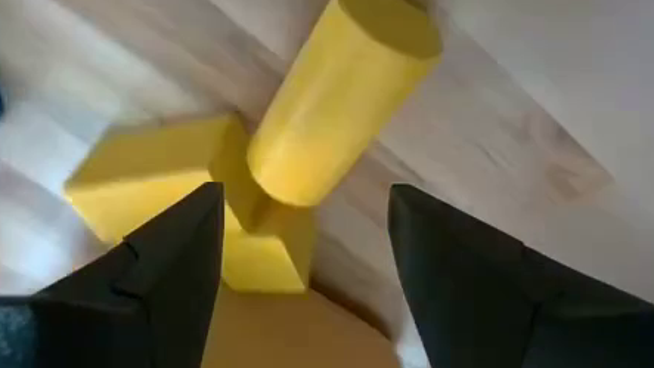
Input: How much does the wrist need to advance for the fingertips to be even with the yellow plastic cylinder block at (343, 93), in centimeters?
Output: 1.4cm
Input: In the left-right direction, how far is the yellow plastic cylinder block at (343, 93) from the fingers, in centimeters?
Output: Right by 0.8cm
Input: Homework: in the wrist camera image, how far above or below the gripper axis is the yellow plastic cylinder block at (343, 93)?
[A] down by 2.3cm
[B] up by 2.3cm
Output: B
